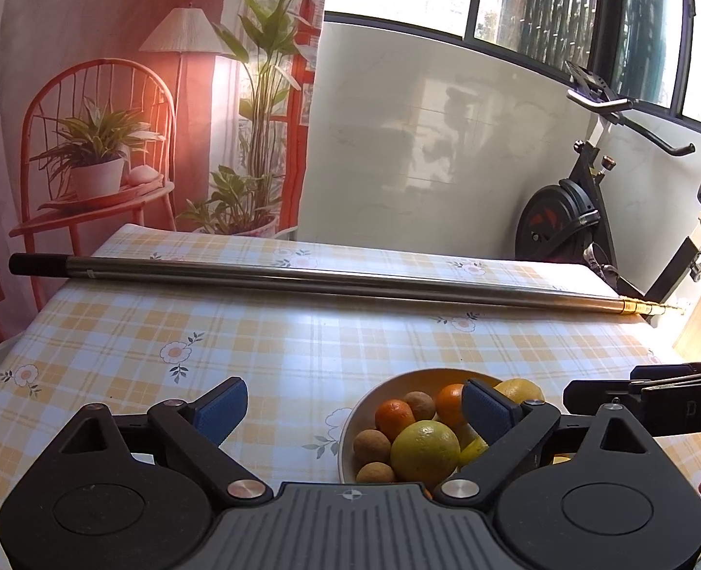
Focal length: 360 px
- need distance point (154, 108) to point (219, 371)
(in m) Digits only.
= 0.754
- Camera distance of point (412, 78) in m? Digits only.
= 1.266
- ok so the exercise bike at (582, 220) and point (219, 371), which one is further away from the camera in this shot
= exercise bike at (582, 220)
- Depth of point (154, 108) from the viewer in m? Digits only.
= 0.723
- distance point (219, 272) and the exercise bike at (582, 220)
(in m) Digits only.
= 1.201
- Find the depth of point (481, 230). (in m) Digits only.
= 1.638
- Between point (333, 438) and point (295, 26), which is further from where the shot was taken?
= point (295, 26)
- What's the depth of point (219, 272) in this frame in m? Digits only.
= 0.411
